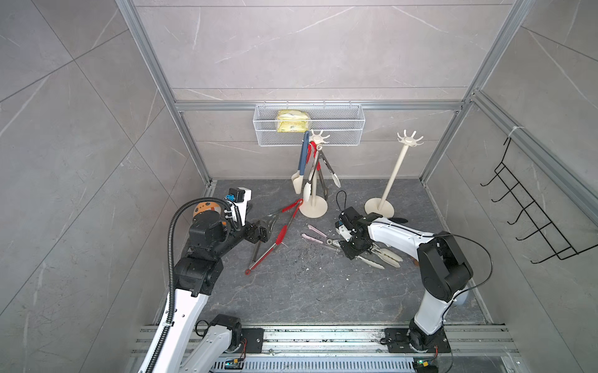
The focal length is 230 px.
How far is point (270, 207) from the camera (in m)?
1.121
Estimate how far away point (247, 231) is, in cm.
58.2
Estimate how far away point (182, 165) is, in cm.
105.4
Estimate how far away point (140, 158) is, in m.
0.778
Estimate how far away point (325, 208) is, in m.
1.100
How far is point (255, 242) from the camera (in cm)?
58.9
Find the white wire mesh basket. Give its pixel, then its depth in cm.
(287, 124), 87.3 cm
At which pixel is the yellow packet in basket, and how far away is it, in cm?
(285, 114), 85.6 cm
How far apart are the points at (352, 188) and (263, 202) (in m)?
0.468
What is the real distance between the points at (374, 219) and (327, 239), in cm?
33.7
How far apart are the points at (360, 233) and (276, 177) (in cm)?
69.3
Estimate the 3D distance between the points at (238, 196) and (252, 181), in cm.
71.6
